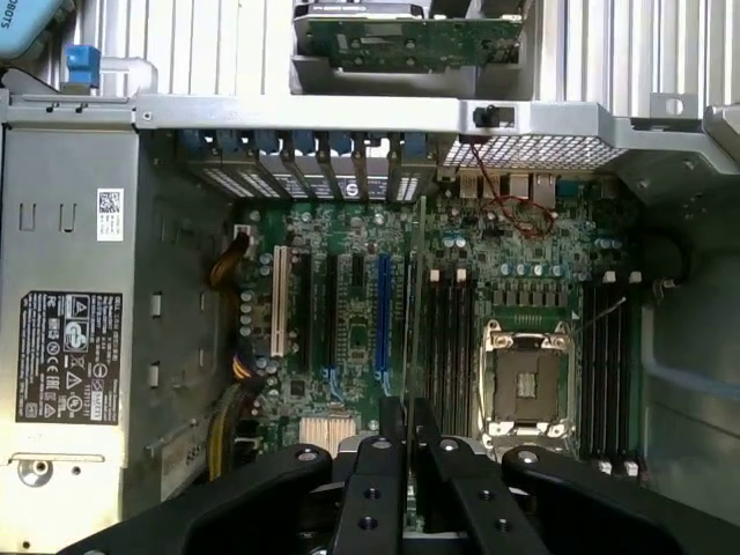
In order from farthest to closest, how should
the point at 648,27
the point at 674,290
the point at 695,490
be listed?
the point at 648,27
the point at 674,290
the point at 695,490

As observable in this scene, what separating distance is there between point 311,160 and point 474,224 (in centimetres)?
15.7

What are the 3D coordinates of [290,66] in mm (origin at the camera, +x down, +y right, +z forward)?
(-186, -68, 390)

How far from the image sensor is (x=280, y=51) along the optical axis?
392mm

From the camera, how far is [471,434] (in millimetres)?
359

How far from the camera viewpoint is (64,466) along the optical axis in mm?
219

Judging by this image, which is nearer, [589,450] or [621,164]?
[621,164]

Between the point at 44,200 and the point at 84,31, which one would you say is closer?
the point at 44,200

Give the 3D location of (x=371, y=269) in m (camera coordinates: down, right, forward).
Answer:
(-0.010, 0.002, 0.367)

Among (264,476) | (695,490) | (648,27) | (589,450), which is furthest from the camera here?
(648,27)

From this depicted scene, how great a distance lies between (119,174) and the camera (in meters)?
0.222

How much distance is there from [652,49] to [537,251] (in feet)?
0.691

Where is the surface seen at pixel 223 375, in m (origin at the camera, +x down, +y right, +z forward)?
(0.073, -0.114, 0.356)

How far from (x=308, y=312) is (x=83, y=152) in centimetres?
18.7

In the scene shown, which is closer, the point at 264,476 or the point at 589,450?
the point at 264,476

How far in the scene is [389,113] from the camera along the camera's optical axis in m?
0.217

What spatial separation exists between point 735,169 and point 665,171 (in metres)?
0.044

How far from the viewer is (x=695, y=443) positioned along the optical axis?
0.299 m

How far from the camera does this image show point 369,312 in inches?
14.45

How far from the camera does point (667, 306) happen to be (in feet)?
1.102

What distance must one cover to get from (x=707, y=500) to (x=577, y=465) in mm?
270

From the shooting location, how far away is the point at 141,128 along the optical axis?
0.224 meters

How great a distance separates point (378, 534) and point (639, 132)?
0.792 ft
